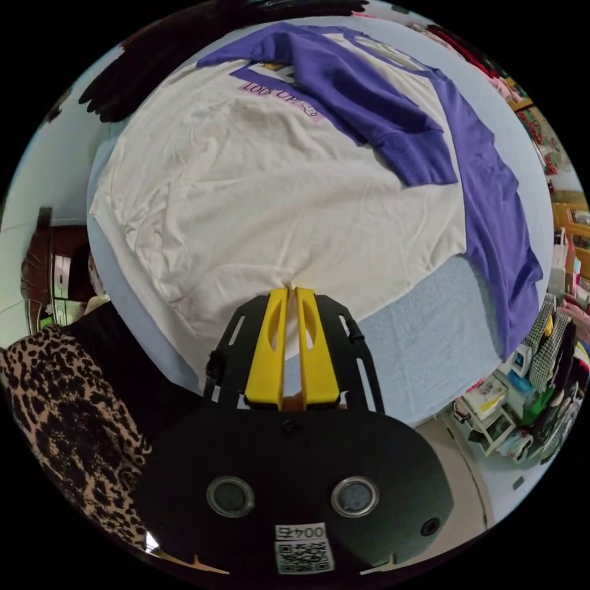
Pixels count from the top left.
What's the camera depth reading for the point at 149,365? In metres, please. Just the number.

0.289

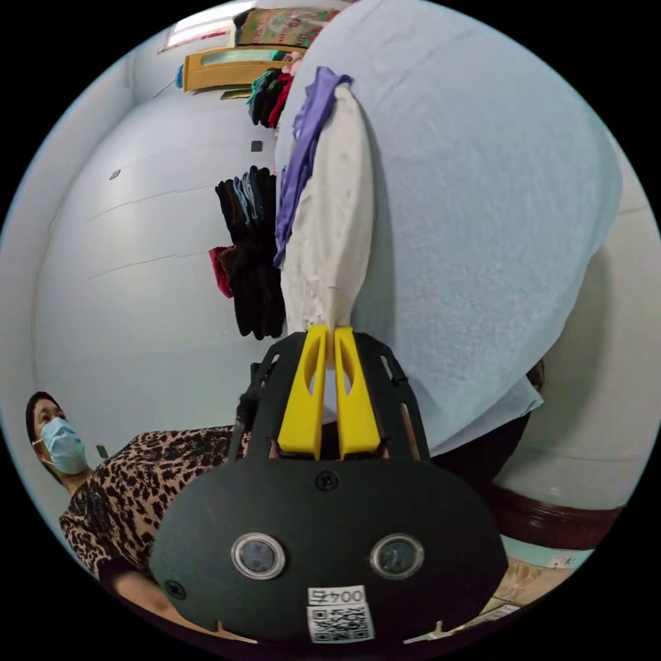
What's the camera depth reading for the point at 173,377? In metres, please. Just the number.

1.166

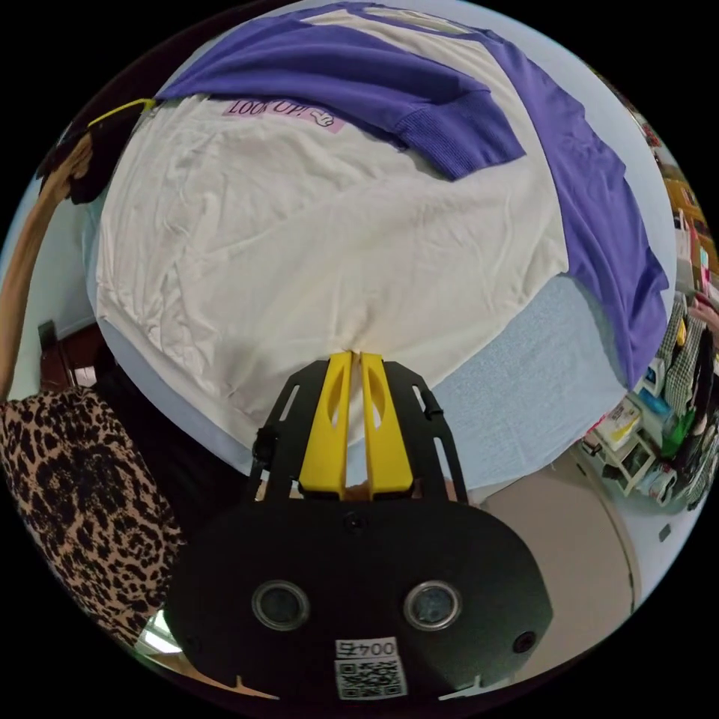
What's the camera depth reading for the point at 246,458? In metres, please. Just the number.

0.308

